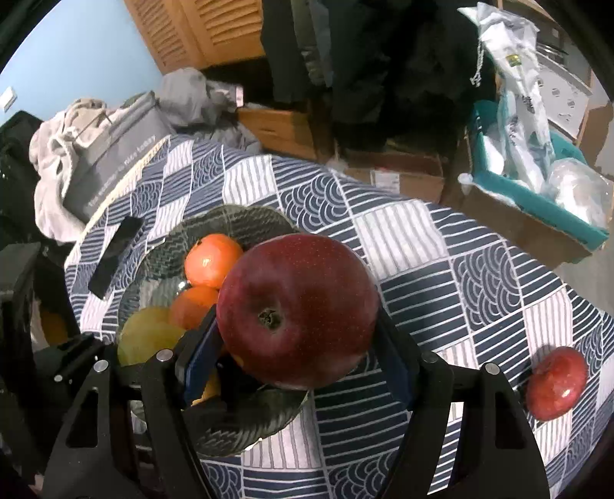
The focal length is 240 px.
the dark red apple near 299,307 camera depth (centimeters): 7
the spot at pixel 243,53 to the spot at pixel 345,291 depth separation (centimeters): 44
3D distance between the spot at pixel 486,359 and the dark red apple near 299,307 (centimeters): 20
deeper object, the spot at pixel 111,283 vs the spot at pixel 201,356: spot at pixel 111,283
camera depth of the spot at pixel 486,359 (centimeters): 14
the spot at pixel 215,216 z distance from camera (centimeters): 28
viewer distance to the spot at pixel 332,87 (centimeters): 38
